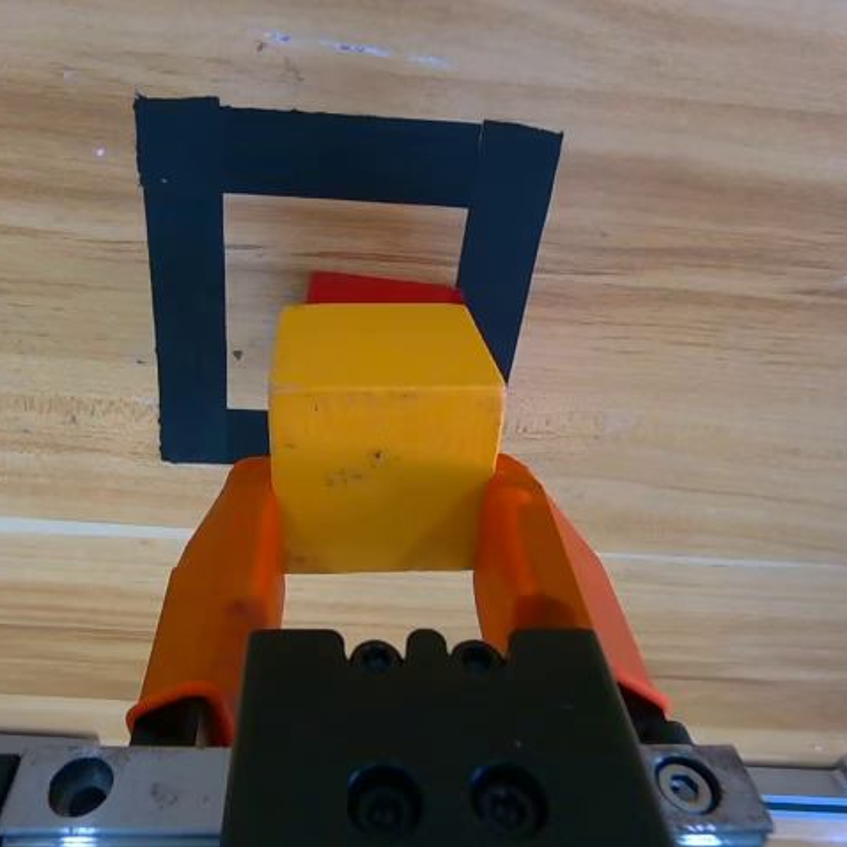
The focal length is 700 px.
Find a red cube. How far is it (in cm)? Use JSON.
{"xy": [383, 289], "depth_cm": 18.5}
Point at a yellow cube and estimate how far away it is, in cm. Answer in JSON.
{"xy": [383, 435], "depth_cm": 12.2}
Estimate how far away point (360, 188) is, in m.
0.173
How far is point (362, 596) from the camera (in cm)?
24.7
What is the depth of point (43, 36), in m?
0.155
